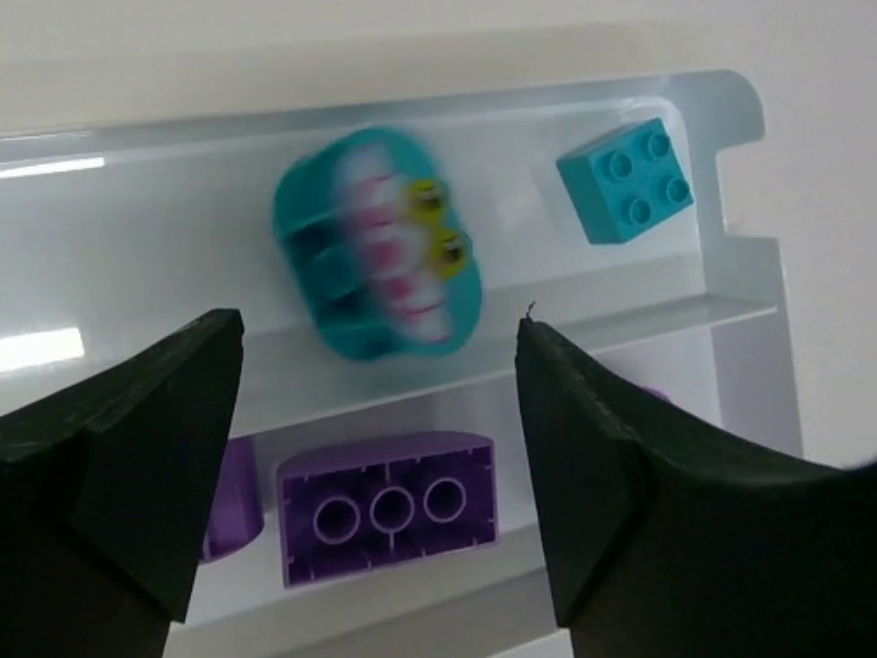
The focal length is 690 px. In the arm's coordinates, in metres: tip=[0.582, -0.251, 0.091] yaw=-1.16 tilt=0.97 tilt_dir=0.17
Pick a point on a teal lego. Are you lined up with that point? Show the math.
Teal lego: at (377, 247)
Going straight down, the gripper lands at: (333, 322)
Offset right in the image ≈ 0.008 m
Offset up in the image ≈ 0.019 m
Image right, in the arm's axes = (cos(yaw), sin(yaw)) = (cos(-1.16), sin(-1.16)) = (0.399, -0.917)
Image up, in the arm's axes = (-sin(yaw), cos(yaw)) = (0.917, 0.399)
Move = offset right × image right + offset up × image up = 0.008 × (0.399, -0.917) + 0.019 × (0.917, 0.399) = (0.021, 0.000) m
Target = tip + move = (0.582, -0.251) + (0.021, 0.000) = (0.603, -0.251) m
Distance to move = √(0.021² + 0.000²) = 0.021 m
Lined up (within 0.02 m)? 0.021 ≥ 0.02, so no
